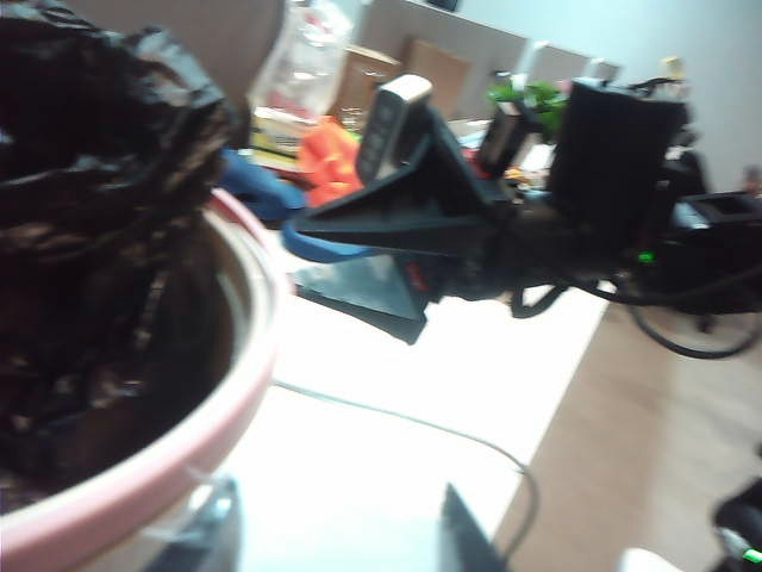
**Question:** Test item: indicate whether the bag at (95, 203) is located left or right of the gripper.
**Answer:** Left.

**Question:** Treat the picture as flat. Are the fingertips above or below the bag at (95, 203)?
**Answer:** Below.

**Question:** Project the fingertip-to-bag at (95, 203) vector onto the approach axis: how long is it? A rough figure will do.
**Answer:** About 72 millimeters.

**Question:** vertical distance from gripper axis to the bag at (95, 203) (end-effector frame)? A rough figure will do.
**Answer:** Up by 29 millimeters.

